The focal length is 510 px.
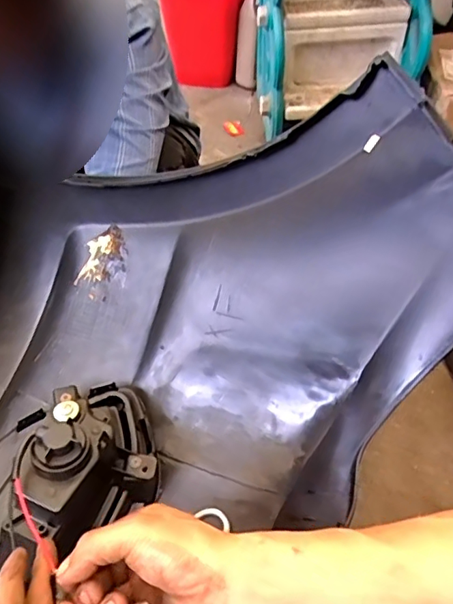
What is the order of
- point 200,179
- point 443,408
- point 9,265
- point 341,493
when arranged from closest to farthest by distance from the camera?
point 341,493, point 200,179, point 9,265, point 443,408

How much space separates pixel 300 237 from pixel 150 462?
26.8 centimetres

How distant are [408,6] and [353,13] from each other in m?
0.15

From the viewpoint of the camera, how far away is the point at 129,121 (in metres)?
0.71

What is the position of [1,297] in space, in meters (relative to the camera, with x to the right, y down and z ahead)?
(-0.261, -0.006, 0.583)

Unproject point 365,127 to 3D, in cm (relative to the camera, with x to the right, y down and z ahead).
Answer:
(13.0, -16.4, 47.7)

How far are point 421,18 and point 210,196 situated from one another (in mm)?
1115

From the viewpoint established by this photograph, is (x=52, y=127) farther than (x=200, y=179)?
Yes

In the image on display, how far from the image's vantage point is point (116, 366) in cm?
57.3

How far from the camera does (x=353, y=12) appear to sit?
4.351 ft

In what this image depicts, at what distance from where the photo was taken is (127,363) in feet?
1.88

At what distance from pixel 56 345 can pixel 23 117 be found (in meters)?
0.44

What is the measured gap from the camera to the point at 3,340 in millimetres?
594

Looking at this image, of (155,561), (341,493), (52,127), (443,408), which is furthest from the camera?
(443,408)

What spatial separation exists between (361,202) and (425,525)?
0.29 m

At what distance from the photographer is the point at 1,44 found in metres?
0.73

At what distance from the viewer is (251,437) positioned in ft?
1.74

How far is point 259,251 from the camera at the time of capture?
53.9 centimetres

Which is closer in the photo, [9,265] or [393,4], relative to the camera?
[9,265]

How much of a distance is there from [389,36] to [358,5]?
123 millimetres

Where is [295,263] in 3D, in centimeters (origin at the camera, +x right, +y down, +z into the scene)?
(7.1, -4.1, 52.7)

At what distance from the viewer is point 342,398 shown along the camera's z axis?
49.4 cm
